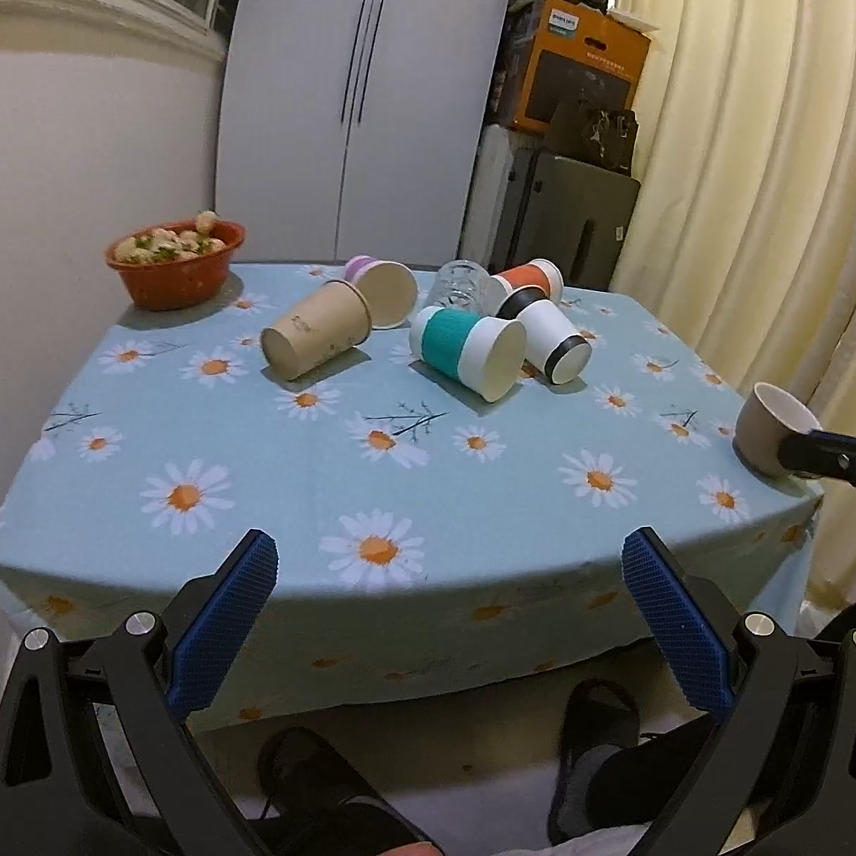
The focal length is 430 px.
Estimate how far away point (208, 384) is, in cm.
33.6
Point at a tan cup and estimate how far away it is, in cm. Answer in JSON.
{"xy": [331, 318], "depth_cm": 36.0}
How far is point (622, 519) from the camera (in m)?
0.301
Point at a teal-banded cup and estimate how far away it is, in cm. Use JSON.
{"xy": [476, 351], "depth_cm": 35.5}
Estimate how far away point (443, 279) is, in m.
0.450
